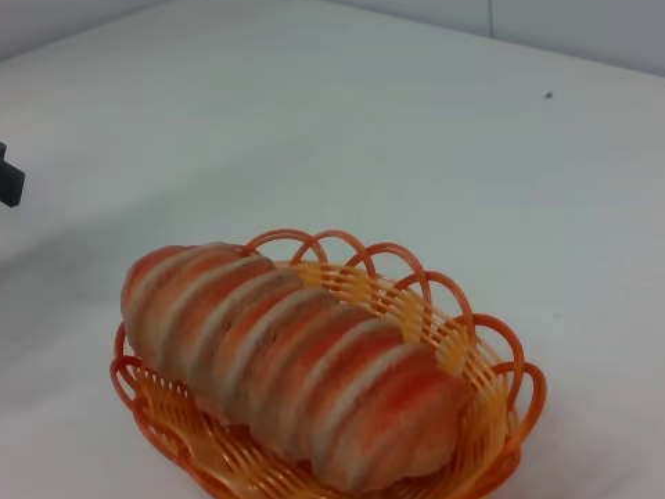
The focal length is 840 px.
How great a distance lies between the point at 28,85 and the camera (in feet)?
2.55

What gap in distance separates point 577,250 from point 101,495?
0.778 ft

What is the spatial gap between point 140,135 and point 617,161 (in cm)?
34.1

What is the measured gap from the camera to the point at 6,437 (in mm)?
361

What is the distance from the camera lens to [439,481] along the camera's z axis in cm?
27.9

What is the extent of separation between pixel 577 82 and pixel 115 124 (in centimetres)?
34.2

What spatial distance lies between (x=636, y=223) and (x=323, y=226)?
0.16 metres

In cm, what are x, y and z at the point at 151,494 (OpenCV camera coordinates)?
(-6.9, 9.3, 31.8)

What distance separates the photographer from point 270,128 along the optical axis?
1.931ft

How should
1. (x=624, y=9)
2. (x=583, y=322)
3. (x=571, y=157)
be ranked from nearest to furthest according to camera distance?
(x=583, y=322) → (x=571, y=157) → (x=624, y=9)

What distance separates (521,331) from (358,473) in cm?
12.3

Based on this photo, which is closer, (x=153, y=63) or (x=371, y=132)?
(x=371, y=132)

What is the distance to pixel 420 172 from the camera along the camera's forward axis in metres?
0.49

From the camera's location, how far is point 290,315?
292 mm

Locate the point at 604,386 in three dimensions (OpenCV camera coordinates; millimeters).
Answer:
(103, 52, 322)

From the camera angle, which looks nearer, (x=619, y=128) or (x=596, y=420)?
(x=596, y=420)

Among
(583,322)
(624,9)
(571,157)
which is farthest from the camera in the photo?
(624,9)

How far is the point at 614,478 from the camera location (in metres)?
0.29

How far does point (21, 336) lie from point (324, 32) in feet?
1.40

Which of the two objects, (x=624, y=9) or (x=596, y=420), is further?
(x=624, y=9)

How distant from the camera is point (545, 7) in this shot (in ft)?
1.98

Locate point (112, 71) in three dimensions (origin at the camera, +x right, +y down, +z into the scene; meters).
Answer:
(-0.201, -0.163, 0.765)

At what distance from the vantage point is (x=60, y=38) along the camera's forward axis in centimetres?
88.0
